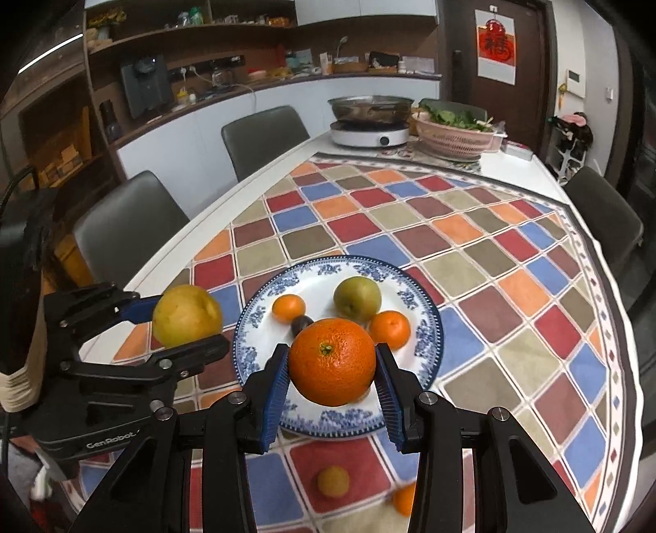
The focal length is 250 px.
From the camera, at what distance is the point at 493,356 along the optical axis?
0.21 m

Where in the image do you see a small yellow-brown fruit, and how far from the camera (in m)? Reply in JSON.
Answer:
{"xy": [332, 481], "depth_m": 0.144}

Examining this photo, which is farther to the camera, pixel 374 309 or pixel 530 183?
pixel 530 183

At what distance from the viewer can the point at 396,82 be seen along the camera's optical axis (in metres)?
1.28

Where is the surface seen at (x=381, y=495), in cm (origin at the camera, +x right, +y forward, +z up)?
(3.9, 14.5, -17.0)

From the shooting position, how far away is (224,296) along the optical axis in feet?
1.02

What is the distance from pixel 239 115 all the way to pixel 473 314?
127.4cm

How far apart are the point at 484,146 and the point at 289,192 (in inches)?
20.04

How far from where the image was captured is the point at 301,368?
0.335ft

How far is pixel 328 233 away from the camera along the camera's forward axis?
37.9 centimetres

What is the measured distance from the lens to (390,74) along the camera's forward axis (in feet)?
4.14

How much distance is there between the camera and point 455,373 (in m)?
0.21

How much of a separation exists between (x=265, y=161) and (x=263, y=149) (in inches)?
1.97

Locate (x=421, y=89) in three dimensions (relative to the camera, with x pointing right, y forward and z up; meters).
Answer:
(0.604, 1.253, 1.301)

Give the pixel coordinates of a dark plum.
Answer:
[301,324]

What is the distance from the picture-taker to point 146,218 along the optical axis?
63.4 cm

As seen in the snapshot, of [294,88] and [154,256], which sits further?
[294,88]

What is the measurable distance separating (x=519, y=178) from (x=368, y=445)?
2.342 ft

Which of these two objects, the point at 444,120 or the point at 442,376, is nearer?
the point at 442,376
